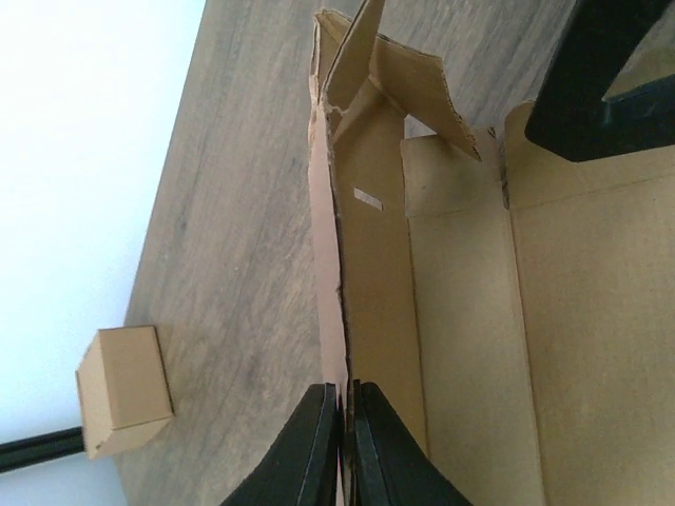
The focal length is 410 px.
Q: The spot at <14, 199> and the spot at <25, 151>: distance?
A) 33 mm B) 56 mm
A: B
Q: If I drew a straight line from the spot at <287, 27> to the spot at <154, 140>, how long would it be?
A) 468 mm B) 856 mm C) 1565 mm D) 256 mm
A: D
Q: I'd like to know the distance between the spot at <135, 247> and the spot at <479, 438>.
A) 506 mm B) 271 mm C) 1765 mm D) 945 mm
A: A
